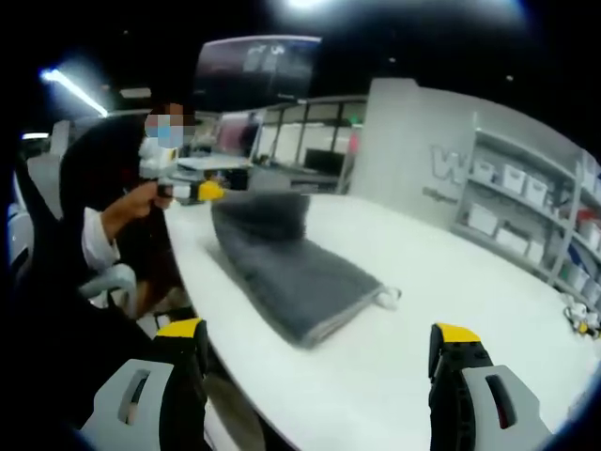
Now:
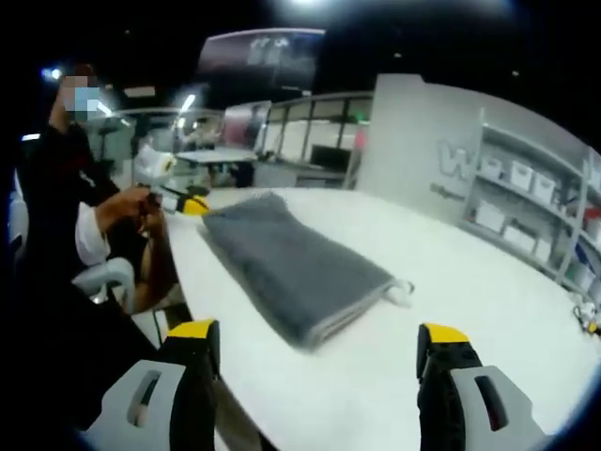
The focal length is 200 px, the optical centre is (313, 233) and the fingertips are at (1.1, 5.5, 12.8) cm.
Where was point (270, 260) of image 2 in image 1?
[270, 269]
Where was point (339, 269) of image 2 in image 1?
[332, 277]
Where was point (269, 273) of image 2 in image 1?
[268, 280]
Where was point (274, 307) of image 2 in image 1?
[275, 312]
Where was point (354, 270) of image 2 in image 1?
[346, 276]
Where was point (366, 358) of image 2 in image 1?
[358, 357]
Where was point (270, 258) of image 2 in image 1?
[270, 267]
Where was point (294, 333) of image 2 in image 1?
[293, 336]
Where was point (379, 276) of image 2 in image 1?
[369, 282]
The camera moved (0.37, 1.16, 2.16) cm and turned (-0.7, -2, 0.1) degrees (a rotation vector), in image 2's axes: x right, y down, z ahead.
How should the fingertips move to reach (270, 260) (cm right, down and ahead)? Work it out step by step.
Match in image 1: (270, 269)
Lens distortion: small
Corrected for the turn = (270, 269) rotated by (0.7, 2, -0.1) degrees = (277, 266)
Shift in x = 277 − 270 = 7 px, too small to triangulate
Estimated depth ≈ 25.0 cm
Right of the camera = (x − centre x) × depth / focal length = (270 − 313) × 25.0 / 200 = -5.4 cm
Down from the camera = (y − centre y) × depth / focal length = (260 − 233) × 25.0 / 200 = 3.4 cm
Offset = (right, down, depth) − fingertips = (-5.4, 3.4, 25.0) − (1.1, 5.5, 12.8) = (-6.5, -2.1, 12.2) cm
Between the fingers? no
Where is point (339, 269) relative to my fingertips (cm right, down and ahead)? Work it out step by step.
Match in image 1: (332, 277)
Lens distortion: small
Corrected for the turn = (332, 277) rotated by (0.7, 2, -0.1) degrees = (339, 275)
Shift in y = 275 − 269 = 6 px, too small to triangulate
Estimated depth ≈ 26.3 cm
Right of the camera = (x − centre x) × depth / focal length = (339 − 313) × 26.3 / 200 = 3.4 cm
Down from the camera = (y − centre y) × depth / focal length = (269 − 233) × 26.3 / 200 = 4.7 cm
Offset = (right, down, depth) − fingertips = (3.4, 4.7, 26.3) − (1.1, 5.5, 12.8) = (2.3, -0.8, 13.5) cm
Between the fingers? no
